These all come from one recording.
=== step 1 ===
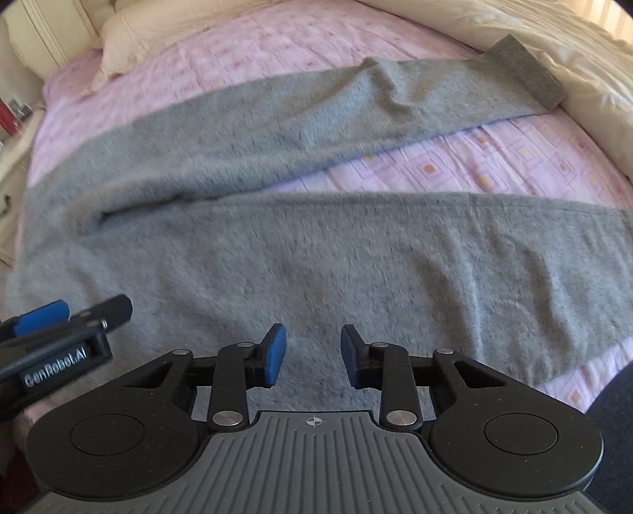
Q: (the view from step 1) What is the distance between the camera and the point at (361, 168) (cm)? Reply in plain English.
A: Depth: 24.7 cm.
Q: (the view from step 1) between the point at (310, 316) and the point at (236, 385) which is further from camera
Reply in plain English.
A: That would be the point at (310, 316).
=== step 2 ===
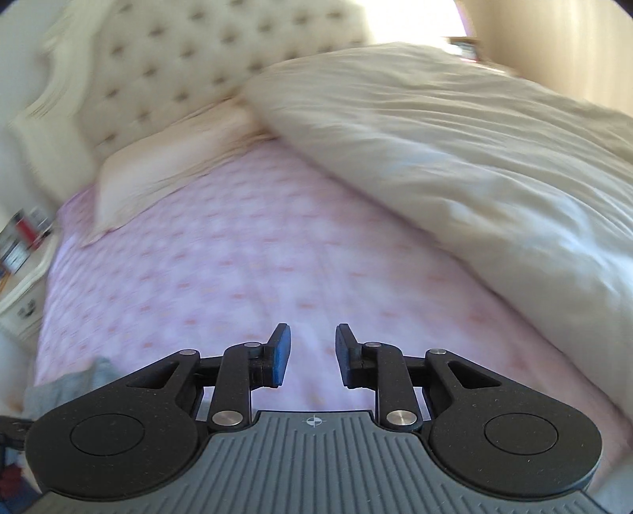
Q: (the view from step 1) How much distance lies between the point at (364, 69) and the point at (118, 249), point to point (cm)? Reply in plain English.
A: ~33.3 cm
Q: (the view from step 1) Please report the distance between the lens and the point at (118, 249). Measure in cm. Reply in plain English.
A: Maybe 23.7 cm.
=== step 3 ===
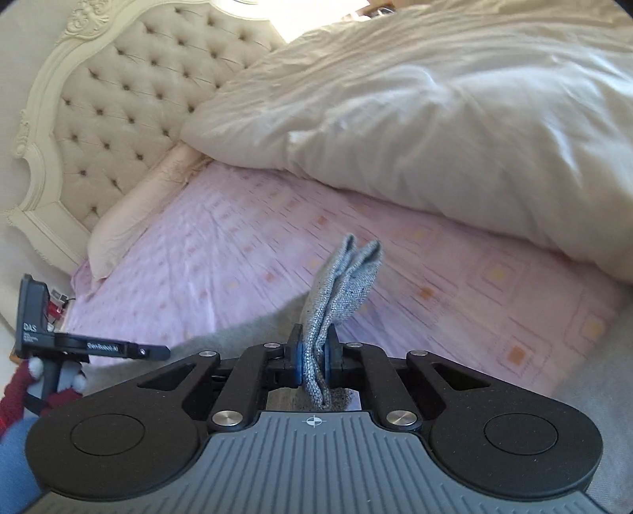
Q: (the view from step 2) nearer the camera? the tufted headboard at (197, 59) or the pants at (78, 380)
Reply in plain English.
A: That would be the pants.
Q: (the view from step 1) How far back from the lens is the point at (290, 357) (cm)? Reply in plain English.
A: Looks like 19.0 cm.
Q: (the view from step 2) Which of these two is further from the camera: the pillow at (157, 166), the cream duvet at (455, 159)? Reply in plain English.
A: Farther: the pillow
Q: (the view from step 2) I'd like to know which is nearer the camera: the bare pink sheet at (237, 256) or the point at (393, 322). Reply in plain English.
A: The closer one is the point at (393, 322).
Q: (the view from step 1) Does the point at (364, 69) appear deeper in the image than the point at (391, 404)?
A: yes
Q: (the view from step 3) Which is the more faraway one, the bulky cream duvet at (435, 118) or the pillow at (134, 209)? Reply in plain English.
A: The pillow is farther.
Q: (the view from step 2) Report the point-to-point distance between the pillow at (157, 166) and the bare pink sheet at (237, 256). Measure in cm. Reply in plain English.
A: That's roughly 48.0 cm.
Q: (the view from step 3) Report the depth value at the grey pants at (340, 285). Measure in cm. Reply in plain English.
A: I'd say 14.6 cm.
